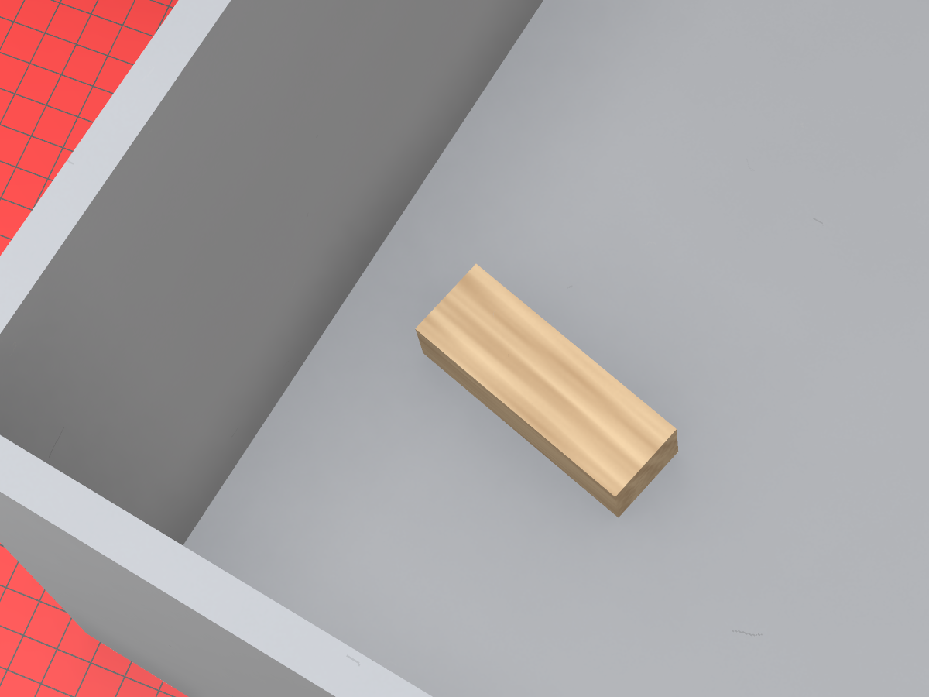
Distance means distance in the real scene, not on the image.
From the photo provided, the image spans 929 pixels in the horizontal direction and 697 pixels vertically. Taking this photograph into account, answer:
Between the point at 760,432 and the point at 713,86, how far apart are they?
8.9 centimetres

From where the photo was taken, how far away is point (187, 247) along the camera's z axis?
0.589 m

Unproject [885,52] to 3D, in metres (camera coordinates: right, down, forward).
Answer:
(0.102, -0.072, 0.709)

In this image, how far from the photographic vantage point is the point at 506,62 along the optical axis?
0.718 meters

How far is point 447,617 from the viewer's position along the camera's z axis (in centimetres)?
67.4

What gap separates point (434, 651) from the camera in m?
0.672

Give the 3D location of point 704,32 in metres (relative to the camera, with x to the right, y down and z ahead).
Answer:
(0.059, -0.078, 0.715)

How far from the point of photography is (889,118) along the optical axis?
0.704 meters

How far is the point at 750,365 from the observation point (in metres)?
0.687

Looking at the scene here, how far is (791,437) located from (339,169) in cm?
12.5

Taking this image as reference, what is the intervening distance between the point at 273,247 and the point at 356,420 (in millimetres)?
70

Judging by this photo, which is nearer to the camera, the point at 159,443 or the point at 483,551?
the point at 159,443

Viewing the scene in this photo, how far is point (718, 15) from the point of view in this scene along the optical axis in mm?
716

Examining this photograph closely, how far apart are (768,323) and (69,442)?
18.6cm

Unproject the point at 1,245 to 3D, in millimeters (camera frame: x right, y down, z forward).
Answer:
(-114, -25, 718)

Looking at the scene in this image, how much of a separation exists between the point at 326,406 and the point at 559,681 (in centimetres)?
8.7

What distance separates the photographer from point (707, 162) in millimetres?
704

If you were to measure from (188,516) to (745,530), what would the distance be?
5.09 inches

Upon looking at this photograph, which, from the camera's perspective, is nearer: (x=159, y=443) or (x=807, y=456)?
(x=159, y=443)

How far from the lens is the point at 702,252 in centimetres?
69.7
